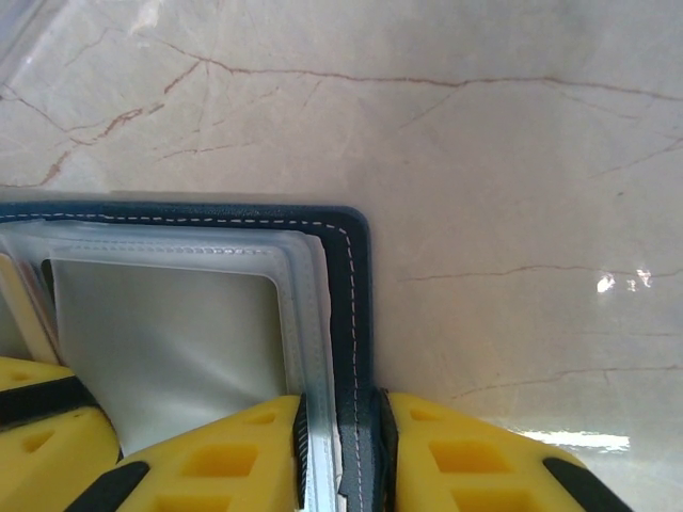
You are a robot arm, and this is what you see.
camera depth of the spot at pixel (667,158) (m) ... 0.062
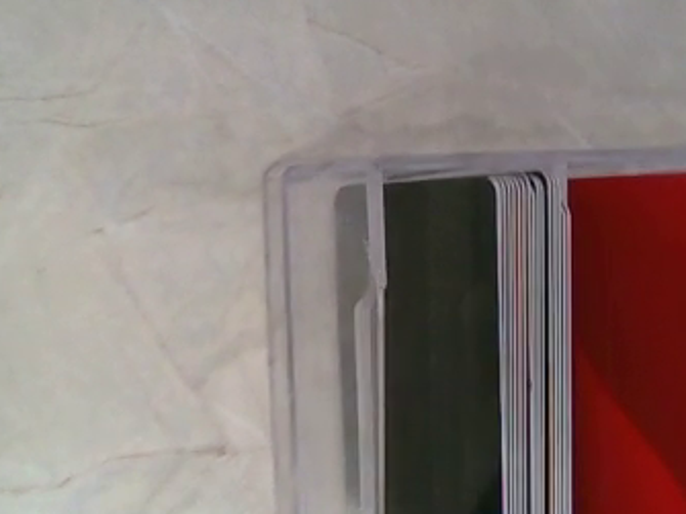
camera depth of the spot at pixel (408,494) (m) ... 0.154
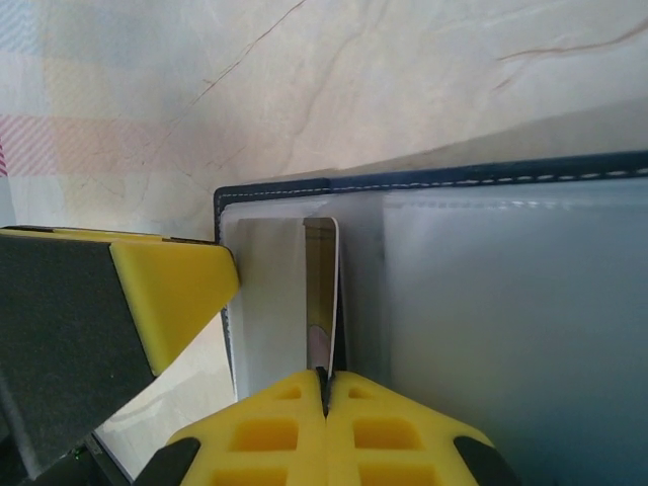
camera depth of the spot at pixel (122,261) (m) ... 0.097
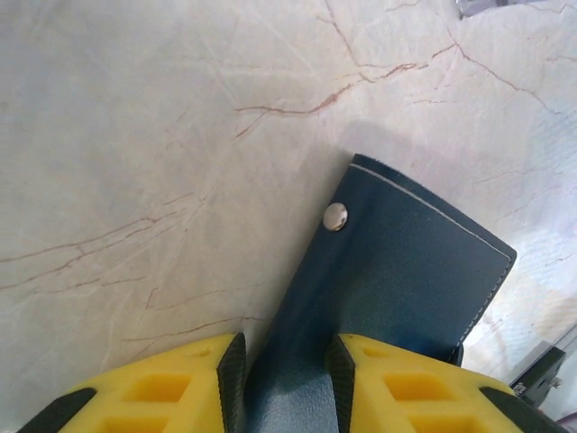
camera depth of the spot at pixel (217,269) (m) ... 0.080
